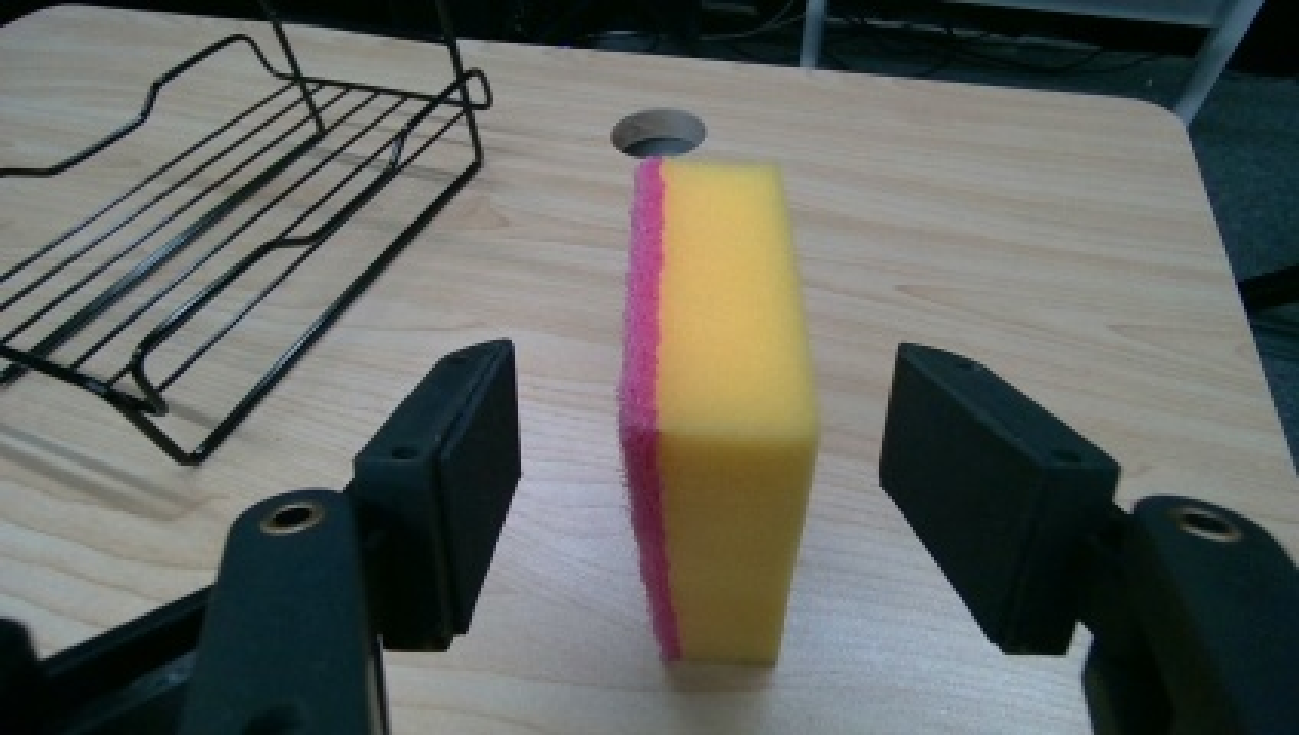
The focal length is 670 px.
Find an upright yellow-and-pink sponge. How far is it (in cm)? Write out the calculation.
Location: (721, 399)
Edge pixels: (621, 389), (814, 384)
Size in the image = sqrt((814 - 621)**2 + (389 - 384)**2) = 193 px
Real size ~ 2.9 cm
Distance from the camera = focal length * real size / size in the image = 670 * 2.9 / 193 = 10.1 cm
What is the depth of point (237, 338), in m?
0.271
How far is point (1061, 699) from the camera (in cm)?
16.6
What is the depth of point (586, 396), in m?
0.239
